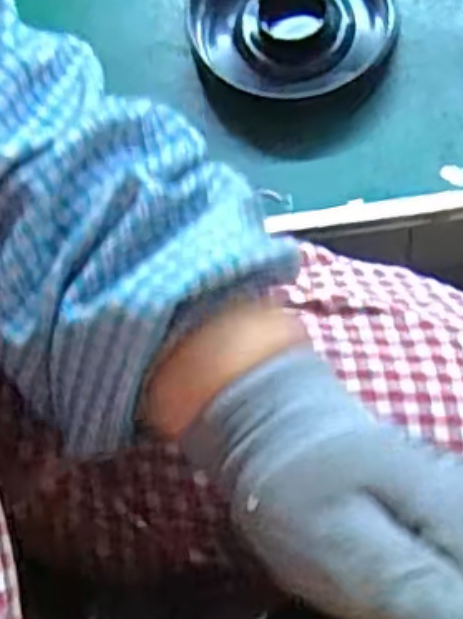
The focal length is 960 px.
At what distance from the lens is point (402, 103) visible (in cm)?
54.4

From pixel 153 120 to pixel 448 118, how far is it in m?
0.24

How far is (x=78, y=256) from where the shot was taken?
31.1cm

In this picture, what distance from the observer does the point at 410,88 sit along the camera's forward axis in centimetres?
54.6

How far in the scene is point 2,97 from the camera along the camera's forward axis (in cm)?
31.9

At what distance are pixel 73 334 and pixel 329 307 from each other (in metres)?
0.15

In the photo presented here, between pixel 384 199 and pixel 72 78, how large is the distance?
23.0 cm

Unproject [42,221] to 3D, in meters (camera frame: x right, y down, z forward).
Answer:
(-0.060, -0.028, 0.314)

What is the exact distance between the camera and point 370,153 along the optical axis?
1.765ft

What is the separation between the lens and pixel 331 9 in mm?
557

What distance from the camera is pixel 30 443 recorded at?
15.50 inches

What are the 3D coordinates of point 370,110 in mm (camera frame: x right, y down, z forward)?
(81, -116, 547)

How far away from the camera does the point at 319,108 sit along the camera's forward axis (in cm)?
55.7

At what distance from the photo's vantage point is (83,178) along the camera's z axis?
32.9 centimetres

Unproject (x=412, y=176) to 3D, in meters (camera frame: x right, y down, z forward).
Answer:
(0.102, -0.075, 0.530)
